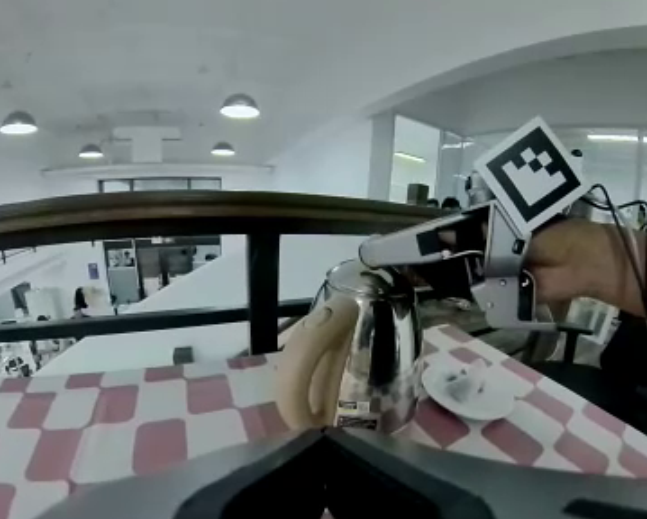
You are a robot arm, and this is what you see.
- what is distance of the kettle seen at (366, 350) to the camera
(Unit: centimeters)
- Approximately 25.0 cm.
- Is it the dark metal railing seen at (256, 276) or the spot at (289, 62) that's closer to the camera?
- The dark metal railing seen at (256, 276).
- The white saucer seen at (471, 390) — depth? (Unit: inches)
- Approximately 14.8 in.
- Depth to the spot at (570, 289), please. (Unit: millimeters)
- Approximately 178 mm.
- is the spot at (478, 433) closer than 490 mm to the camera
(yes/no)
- Yes.
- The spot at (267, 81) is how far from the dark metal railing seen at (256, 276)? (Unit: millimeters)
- Approximately 4604 mm.
